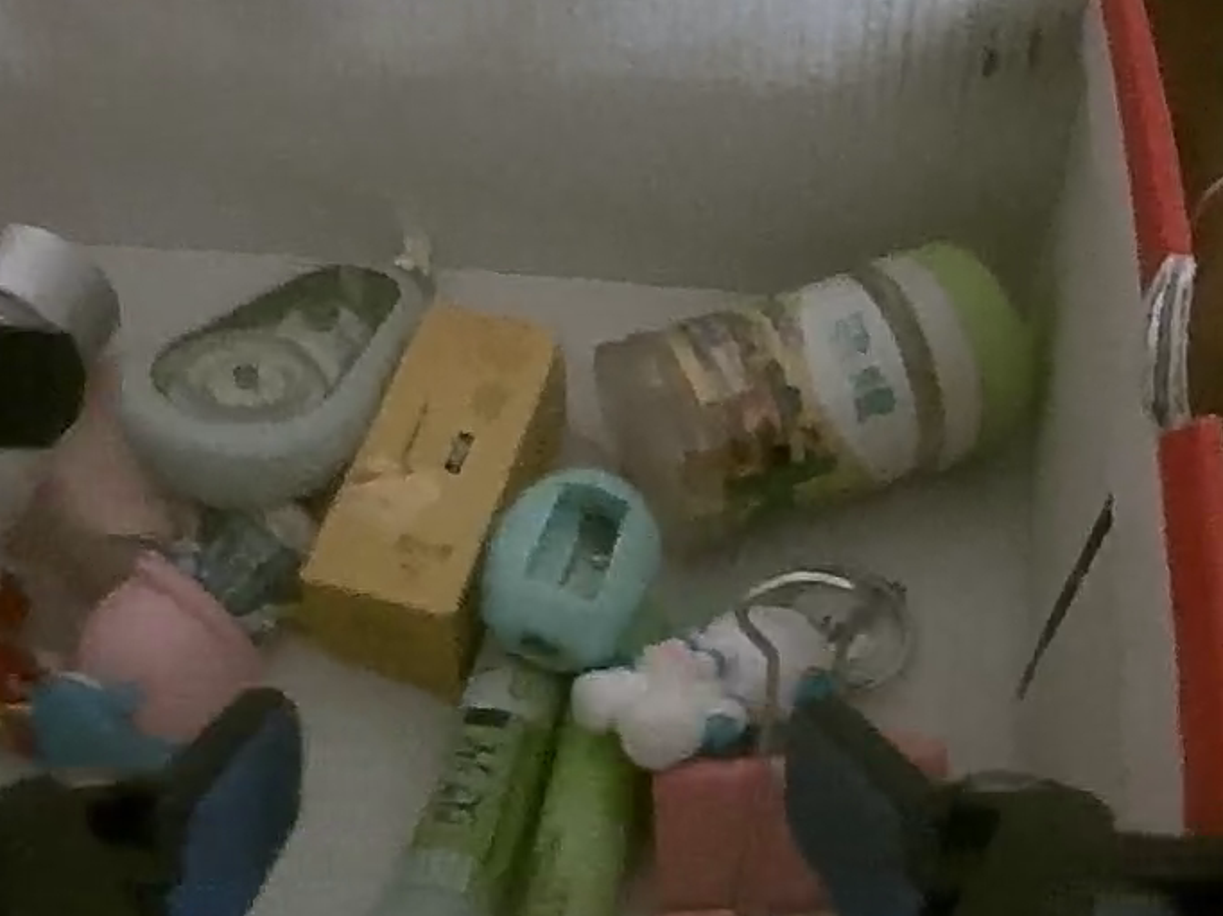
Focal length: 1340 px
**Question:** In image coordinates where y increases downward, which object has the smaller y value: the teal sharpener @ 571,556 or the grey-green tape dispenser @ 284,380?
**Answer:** the grey-green tape dispenser

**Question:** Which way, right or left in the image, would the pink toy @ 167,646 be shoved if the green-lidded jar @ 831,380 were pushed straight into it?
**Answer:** left

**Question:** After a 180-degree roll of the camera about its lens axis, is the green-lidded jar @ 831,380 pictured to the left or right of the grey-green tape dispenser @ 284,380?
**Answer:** left

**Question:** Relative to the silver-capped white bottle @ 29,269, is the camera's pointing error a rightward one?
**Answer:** yes

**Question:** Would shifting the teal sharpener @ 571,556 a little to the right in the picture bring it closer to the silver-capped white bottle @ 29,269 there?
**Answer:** no

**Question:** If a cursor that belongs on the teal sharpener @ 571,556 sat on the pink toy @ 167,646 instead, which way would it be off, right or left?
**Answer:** left

